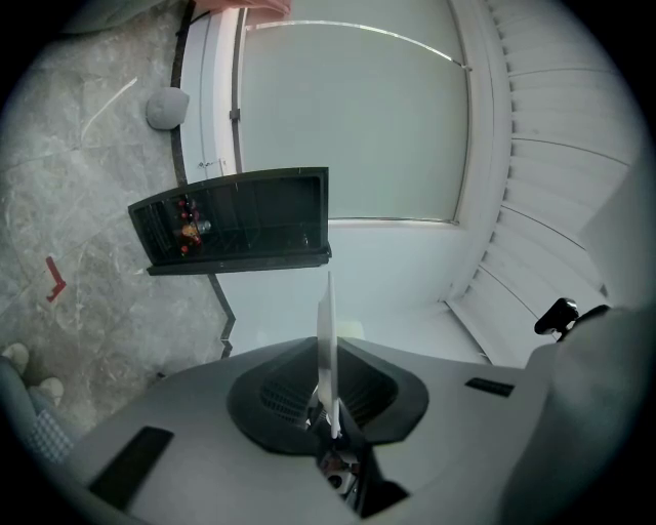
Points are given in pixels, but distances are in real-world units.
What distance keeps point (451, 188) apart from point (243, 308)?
240.7 cm

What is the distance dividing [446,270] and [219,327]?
2.518 meters

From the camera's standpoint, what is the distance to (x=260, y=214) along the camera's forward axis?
0.832 m

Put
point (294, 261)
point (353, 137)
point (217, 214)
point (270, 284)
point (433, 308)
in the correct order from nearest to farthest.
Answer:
point (294, 261), point (217, 214), point (353, 137), point (270, 284), point (433, 308)

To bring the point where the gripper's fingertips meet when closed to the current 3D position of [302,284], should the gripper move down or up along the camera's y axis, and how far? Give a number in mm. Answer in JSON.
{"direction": "down", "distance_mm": 136}

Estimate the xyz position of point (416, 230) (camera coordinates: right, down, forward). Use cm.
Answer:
(77.1, -27.9, 121.1)

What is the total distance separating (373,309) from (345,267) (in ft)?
2.323

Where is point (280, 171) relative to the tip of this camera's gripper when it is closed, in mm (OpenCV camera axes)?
(-173, -373, 377)

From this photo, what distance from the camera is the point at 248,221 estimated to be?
84.2 centimetres

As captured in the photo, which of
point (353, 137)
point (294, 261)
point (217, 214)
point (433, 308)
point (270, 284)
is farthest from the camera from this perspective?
point (433, 308)

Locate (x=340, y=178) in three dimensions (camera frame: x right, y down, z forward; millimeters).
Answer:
(106, -648, 1110)

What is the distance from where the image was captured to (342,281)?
139.4 cm

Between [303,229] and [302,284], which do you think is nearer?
[303,229]

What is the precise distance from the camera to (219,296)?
1.309 meters

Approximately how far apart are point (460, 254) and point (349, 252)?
1.356 metres

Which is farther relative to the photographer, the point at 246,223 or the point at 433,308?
the point at 433,308

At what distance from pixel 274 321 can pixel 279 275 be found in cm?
61.9

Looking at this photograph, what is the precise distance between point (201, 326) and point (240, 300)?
41.4 centimetres

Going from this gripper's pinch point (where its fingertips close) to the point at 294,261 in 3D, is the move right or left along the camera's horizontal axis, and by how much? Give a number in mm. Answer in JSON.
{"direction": "left", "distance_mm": 148}

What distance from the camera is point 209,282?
1.194m

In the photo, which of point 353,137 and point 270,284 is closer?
point 353,137

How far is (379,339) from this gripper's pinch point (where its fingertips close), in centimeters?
171.0

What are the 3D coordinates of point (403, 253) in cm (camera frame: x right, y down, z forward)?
(69.2, -7.9, 132.1)

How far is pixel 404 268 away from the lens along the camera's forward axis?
4.639ft

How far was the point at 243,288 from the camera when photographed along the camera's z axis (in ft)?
4.121

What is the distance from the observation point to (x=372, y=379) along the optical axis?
0.211 ft

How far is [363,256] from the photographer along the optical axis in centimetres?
128.3
